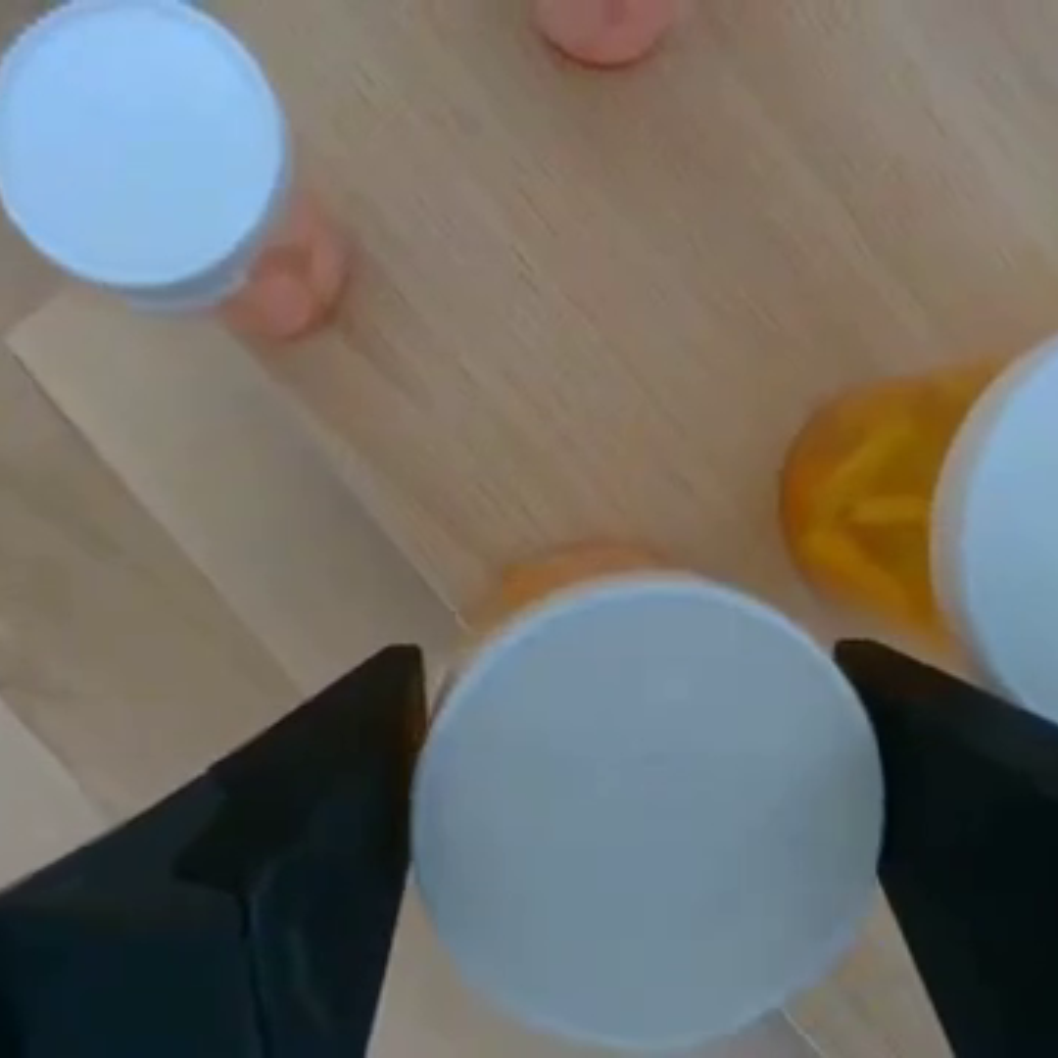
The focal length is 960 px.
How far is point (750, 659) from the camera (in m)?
0.086
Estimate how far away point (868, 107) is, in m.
0.149
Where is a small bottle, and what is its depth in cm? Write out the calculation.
Position in the image: (142, 171)
Edge pixels: (32, 244), (282, 119)
Span in pixels = sqrt((282 - 32)**2 + (244 - 119)**2) = 280 px
True span ~ 2.5 cm
Depth = focal length * true span / span in pixels = 960 * 2.5 / 280 = 8.6 cm
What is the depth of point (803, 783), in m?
0.087
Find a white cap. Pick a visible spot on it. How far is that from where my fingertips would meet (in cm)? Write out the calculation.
Where the fingertips would meet: at (637, 684), depth ~ 10.9 cm
White cap: at (650, 780), depth ~ 8.7 cm
Forward = object depth - fingertip depth = 8.7 - 10.9 = -2.2 cm
Right of the fingertips ~ -0.1 cm
Down from the fingertips ~ 0.5 cm
Total distance = sqrt(forward**2 + right**2 + down**2) = sqrt((-2.2)**2 + (-0.1)**2 + 0.5**2) = 2.3 cm
